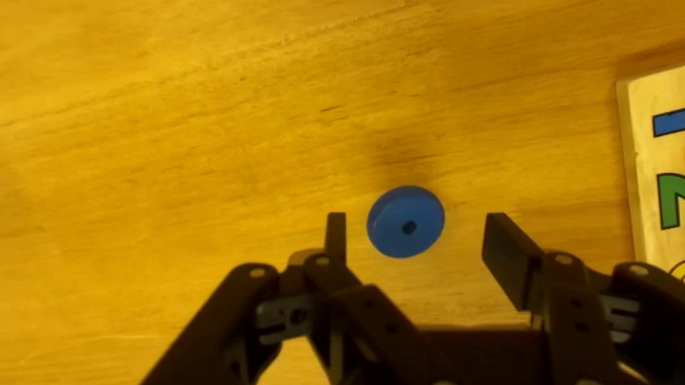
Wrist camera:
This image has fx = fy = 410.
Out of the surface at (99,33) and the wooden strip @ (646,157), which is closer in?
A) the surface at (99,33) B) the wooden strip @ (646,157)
B)
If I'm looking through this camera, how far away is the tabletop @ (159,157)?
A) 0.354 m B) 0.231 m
B)
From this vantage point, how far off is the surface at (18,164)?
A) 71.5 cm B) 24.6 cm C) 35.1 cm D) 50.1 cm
B)
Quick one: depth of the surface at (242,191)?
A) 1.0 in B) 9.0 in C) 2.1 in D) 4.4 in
B)
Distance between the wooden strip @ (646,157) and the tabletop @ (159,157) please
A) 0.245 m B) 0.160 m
A)
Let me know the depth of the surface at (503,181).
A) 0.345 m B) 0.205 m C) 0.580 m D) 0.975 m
B)
